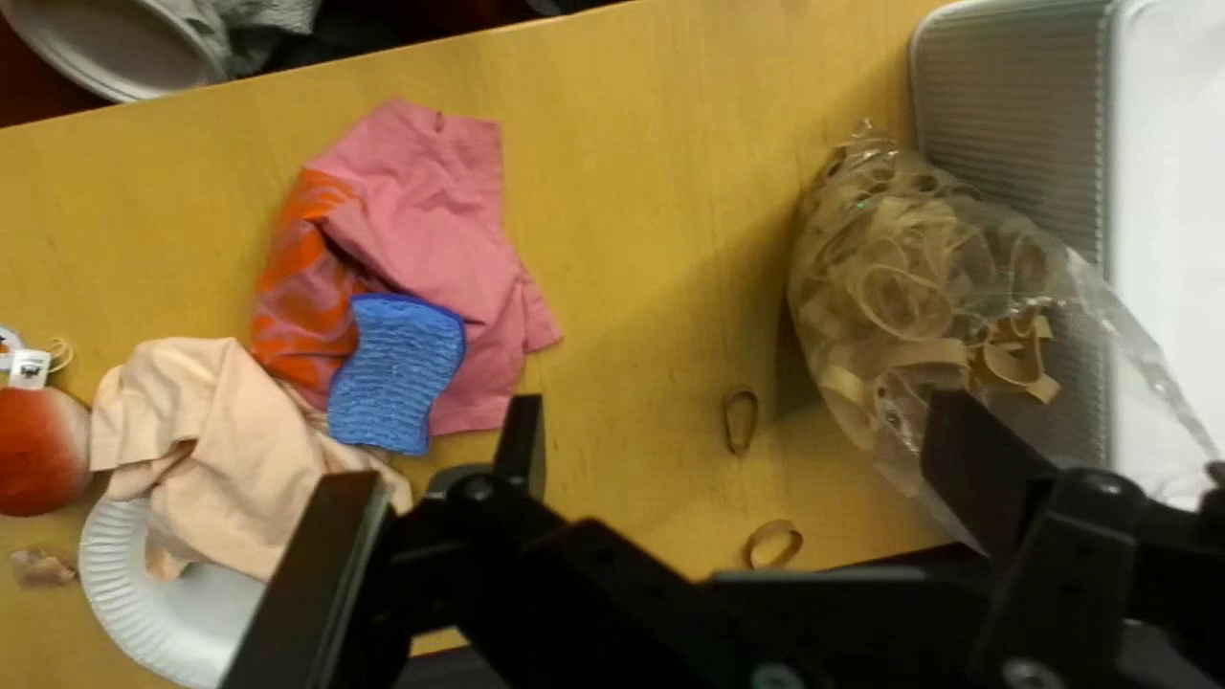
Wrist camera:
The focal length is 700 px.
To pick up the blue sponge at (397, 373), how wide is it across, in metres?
0.062 m
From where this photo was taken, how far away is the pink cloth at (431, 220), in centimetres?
44.4 cm
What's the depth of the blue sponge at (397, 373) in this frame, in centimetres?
42.3 cm
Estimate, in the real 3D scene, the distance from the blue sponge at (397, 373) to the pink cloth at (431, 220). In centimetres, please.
9.9 cm
